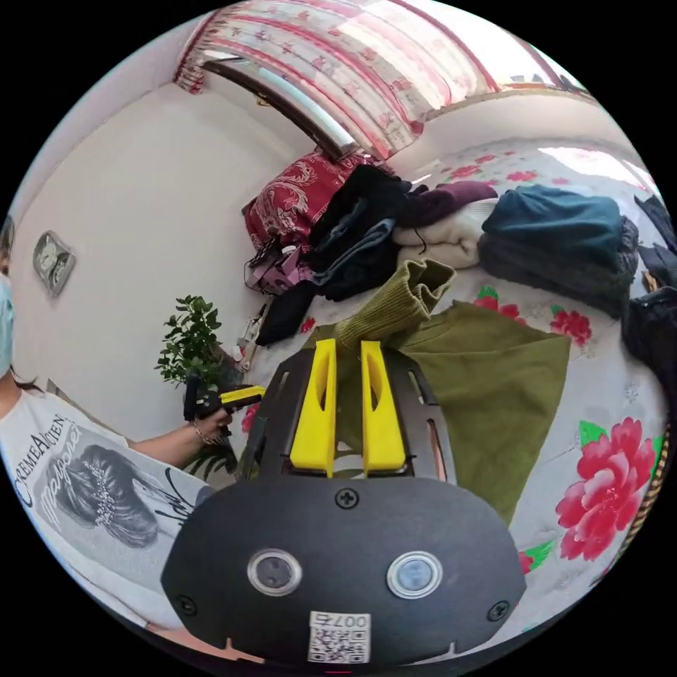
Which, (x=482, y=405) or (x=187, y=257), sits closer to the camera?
(x=482, y=405)

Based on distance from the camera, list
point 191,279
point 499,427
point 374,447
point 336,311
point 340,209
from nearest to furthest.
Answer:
point 374,447 < point 499,427 < point 340,209 < point 336,311 < point 191,279

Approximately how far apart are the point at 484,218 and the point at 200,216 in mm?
1381

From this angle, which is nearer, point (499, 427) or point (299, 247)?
point (499, 427)

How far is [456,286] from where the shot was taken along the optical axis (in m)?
0.38

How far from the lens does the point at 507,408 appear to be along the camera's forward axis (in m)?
0.20

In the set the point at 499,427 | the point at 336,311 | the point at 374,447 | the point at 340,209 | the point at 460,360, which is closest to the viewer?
the point at 374,447

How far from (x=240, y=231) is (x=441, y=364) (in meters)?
1.32

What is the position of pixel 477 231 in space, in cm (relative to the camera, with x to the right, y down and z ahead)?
(26.7, -22.1, 29.2)

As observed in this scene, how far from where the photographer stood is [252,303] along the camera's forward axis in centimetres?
116.8

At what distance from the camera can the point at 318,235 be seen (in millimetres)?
527

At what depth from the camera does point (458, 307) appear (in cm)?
34.3

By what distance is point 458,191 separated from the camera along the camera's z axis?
0.31 m

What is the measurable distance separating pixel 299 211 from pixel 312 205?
0.09m

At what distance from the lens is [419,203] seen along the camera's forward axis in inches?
13.74

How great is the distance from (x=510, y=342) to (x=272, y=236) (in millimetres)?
1114

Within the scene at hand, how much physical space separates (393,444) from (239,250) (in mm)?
1344

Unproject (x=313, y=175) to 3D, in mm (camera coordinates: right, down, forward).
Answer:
(-141, -889, 806)

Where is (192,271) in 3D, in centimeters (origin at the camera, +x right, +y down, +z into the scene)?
(-85.8, -42.6, 91.1)

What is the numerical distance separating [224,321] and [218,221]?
0.64 metres

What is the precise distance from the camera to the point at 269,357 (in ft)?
2.60

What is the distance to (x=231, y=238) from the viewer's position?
1.01 m

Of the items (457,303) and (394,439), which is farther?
(457,303)
